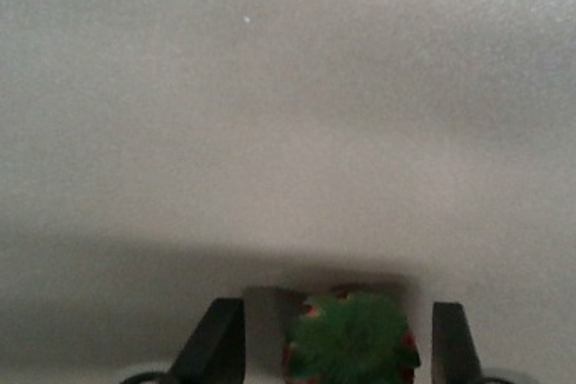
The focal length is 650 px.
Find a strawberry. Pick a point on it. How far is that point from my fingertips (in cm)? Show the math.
Where the fingertips would meet: at (336, 360), depth ≈ 16.4 cm
Strawberry: at (351, 358), depth ≈ 14.4 cm
Ahead = object depth - fingertip depth = 14.4 - 16.4 = -2.0 cm
Right of the fingertips ≈ 0.4 cm
Down from the fingertips ≈ -0.8 cm
Total distance = sqrt(ahead^2 + right^2 + down^2) = sqrt((-2.0)^2 + 0.4^2 + (-0.8)^2) = 2.2 cm
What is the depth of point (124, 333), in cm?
16.0
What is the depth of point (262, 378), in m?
0.166
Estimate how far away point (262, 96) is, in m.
0.150
